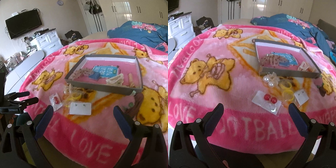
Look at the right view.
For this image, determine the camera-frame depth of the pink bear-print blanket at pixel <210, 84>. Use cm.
Roughly 20.4 centimeters.

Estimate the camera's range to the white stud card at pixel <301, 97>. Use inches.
Roughly 7.7 inches.

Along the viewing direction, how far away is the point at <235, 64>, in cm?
Roughly 28.3 centimeters.

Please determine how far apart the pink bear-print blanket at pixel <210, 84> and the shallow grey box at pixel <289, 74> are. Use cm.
Roughly 25.6 centimeters.

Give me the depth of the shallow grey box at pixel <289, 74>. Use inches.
Roughly 10.1 inches.

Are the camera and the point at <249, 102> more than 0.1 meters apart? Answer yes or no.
Yes.

